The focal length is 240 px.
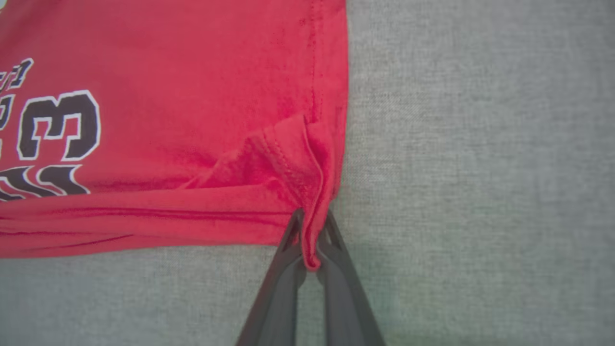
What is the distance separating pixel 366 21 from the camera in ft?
0.36

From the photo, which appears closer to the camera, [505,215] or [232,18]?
[505,215]

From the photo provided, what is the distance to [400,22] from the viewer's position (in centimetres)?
10.7

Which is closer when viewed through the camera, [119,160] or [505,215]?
[505,215]

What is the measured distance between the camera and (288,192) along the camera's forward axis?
96 mm

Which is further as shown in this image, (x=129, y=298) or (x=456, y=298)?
(x=129, y=298)

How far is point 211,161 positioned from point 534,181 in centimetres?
13.0

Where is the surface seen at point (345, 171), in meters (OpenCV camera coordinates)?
(0.016, -0.009, 0.099)

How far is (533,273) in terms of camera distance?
0.08 meters

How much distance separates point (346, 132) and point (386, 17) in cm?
6.0

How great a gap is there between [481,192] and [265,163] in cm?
8.4

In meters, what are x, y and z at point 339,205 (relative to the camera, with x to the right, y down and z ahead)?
(0.013, 0.005, 0.097)

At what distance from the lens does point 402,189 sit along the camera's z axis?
0.09 metres

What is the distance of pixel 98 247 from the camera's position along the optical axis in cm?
11.4

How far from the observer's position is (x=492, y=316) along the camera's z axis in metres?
0.08

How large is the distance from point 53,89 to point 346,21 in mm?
169

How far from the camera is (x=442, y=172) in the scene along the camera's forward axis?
0.09m

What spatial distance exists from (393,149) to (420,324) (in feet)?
0.22

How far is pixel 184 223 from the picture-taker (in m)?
0.10

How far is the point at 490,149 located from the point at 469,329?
0.07 metres

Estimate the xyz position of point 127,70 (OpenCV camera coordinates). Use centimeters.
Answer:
(-9.7, -6.6, 12.4)
